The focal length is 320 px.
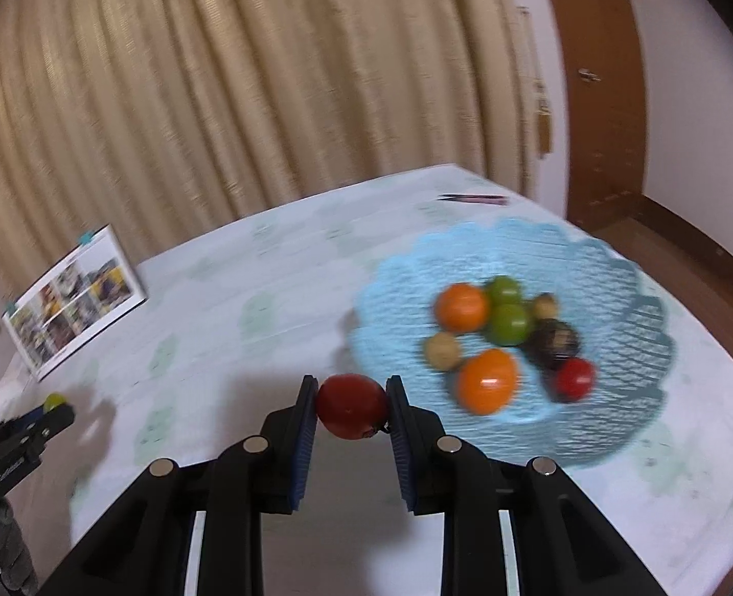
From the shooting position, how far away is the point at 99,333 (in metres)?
0.375

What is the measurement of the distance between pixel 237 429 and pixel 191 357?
0.393 ft

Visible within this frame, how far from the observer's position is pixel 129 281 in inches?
15.60

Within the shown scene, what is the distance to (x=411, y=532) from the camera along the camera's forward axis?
0.133m

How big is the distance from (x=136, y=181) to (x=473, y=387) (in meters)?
0.991

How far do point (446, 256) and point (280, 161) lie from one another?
0.661 m

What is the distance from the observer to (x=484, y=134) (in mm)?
912

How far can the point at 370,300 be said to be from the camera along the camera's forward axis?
21.2 cm

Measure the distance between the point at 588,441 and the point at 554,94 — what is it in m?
1.493

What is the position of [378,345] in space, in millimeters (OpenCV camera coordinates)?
(8, 30, 195)

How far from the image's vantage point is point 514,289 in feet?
0.720

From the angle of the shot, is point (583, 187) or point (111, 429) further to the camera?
point (583, 187)

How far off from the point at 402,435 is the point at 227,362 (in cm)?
23.0

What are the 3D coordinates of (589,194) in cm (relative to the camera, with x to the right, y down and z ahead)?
(127.4, -59.4, 138.4)

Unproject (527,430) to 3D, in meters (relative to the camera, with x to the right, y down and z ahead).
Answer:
(0.099, 0.079, 0.160)

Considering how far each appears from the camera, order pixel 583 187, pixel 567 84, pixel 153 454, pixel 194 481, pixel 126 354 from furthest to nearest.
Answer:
pixel 583 187 > pixel 567 84 > pixel 126 354 > pixel 153 454 > pixel 194 481

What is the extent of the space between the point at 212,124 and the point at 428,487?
87.7cm

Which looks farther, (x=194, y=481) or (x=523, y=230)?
(x=523, y=230)

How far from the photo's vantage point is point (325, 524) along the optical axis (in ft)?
0.475

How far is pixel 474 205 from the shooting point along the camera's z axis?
1.353 feet

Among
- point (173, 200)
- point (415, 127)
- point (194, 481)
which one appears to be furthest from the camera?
point (415, 127)

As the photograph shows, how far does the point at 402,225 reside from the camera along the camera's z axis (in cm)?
40.3

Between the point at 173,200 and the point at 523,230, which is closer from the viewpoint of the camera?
the point at 523,230
